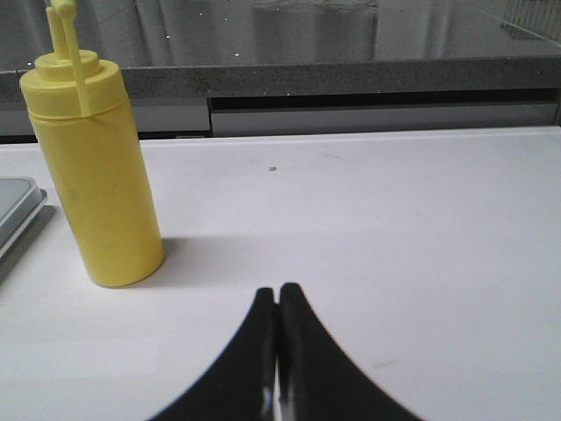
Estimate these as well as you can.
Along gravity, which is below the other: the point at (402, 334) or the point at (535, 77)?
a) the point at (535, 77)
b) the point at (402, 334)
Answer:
b)
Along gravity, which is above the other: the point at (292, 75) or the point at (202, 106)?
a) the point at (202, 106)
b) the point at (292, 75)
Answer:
b)
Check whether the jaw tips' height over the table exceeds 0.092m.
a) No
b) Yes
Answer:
b)
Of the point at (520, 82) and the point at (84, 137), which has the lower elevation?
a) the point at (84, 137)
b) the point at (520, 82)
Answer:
b)
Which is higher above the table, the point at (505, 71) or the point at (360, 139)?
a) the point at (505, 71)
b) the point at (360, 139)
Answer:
a)
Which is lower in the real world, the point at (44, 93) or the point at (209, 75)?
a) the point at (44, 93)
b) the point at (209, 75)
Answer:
b)
